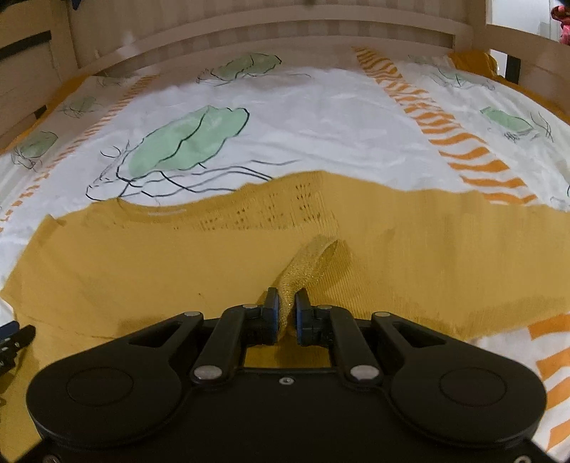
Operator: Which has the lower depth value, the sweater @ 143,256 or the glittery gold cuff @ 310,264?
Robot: The glittery gold cuff
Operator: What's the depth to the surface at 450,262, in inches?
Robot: Approx. 6.5 in
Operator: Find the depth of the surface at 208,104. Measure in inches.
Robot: Approx. 21.1 in
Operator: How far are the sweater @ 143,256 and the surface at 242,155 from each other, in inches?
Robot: Approx. 6.9 in
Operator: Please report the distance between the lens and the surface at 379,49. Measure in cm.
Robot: Approx. 78.4 cm
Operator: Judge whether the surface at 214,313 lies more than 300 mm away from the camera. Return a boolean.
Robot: False
